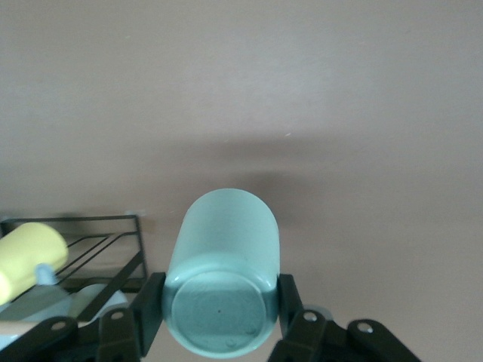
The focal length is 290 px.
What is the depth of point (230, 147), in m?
0.416
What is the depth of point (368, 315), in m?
0.464
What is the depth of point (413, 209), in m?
0.418
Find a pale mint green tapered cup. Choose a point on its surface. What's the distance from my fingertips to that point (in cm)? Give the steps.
Where the fingertips would meet: pixel (224, 288), depth ~ 16.4 cm
Pale mint green tapered cup: pixel (220, 301), depth ~ 13.3 cm
Forward = object depth - fingertip depth = 13.3 - 16.4 = -3.1 cm
Right of the fingertips ~ 0.0 cm
Down from the fingertips ~ -0.5 cm
Straight-line distance = sqrt(forward**2 + right**2 + down**2) = sqrt((-3.1)**2 + 0.0**2 + (-0.5)**2) = 3.1 cm
